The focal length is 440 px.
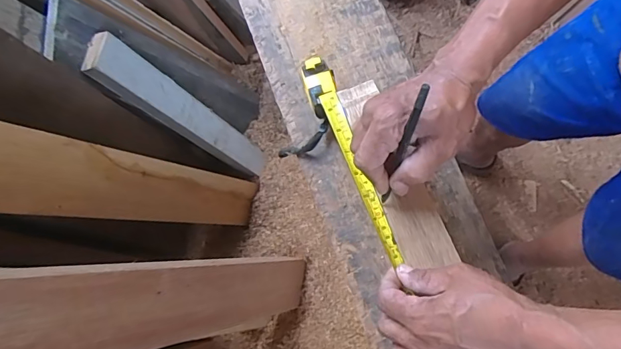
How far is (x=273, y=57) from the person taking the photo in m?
0.61

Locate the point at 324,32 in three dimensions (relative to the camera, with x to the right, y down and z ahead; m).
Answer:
(0.019, -0.197, 0.611)

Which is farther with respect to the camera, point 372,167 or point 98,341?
point 98,341

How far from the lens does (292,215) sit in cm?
102.4

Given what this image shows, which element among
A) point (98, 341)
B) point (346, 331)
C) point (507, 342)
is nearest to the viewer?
point (507, 342)

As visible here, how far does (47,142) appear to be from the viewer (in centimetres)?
55.1

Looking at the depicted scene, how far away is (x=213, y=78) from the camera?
1017 millimetres

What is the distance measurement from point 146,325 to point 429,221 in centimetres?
37.7

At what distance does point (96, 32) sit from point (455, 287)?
2.250 ft

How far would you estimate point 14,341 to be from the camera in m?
0.41

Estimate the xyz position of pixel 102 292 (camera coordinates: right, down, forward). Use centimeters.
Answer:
(-23.2, 13.2, 49.2)

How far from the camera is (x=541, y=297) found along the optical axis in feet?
3.58

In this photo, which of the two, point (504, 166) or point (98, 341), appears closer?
point (98, 341)

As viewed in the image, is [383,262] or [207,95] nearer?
[383,262]

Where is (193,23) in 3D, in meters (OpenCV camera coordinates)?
(-0.266, -0.345, 1.005)

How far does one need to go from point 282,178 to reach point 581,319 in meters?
0.79

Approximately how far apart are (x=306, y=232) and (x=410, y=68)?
505mm

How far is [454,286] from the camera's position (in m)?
0.37

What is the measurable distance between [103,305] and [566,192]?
1.11 m

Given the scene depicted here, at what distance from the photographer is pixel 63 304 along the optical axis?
17.86 inches

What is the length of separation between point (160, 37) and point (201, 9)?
0.505ft

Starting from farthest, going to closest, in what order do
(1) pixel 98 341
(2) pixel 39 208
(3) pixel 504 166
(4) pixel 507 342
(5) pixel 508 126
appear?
(3) pixel 504 166, (5) pixel 508 126, (2) pixel 39 208, (1) pixel 98 341, (4) pixel 507 342

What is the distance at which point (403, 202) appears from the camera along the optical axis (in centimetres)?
44.6
